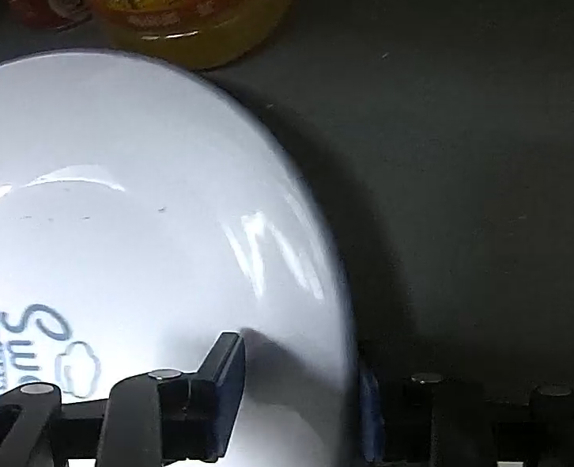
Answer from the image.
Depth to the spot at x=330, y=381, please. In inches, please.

4.8 inches

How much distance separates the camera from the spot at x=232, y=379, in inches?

4.5 inches

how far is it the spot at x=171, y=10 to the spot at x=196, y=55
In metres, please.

0.023 metres

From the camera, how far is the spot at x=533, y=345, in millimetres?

150 millimetres

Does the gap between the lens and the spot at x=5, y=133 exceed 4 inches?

yes

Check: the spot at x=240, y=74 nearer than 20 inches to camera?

yes

